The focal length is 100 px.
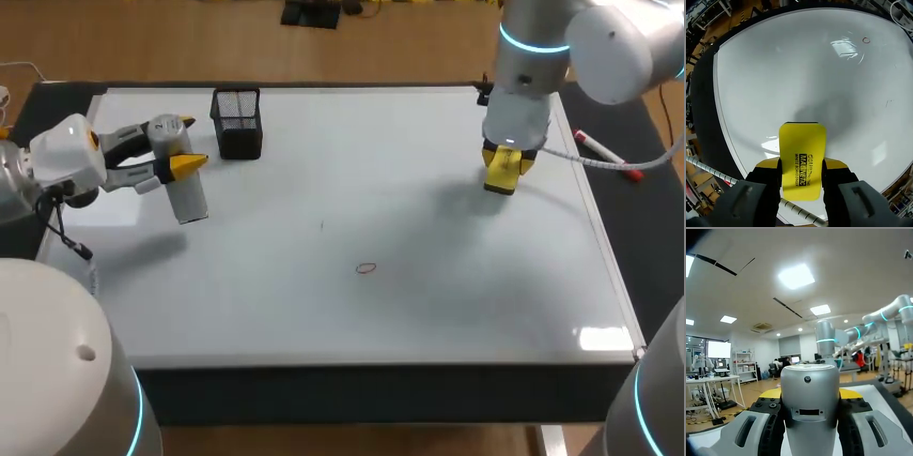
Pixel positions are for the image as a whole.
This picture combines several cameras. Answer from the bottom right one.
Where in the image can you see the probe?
[810,406]

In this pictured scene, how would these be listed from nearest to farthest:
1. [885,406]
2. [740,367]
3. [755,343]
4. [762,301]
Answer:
[885,406]
[762,301]
[740,367]
[755,343]

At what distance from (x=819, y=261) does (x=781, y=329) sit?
3789mm

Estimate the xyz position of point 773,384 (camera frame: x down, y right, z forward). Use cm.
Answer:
(175.0, -114.3, 385.1)

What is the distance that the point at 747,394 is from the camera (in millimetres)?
2501

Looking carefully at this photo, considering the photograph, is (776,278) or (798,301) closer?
(776,278)

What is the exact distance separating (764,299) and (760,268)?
106.0 cm

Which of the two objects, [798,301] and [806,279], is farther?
[798,301]

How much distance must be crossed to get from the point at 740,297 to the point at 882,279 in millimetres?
3599

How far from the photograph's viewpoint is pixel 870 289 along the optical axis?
1977mm

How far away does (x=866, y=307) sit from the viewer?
2.977 m

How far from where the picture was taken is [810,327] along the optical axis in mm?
4942

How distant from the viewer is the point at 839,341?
545 mm

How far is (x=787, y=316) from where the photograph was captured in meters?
3.687

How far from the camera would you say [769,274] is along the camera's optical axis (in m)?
1.619

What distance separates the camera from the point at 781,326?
4.685 metres

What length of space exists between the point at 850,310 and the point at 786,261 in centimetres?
298.9

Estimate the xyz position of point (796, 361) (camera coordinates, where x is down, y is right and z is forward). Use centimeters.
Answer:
(105.3, -18.3, 561.0)
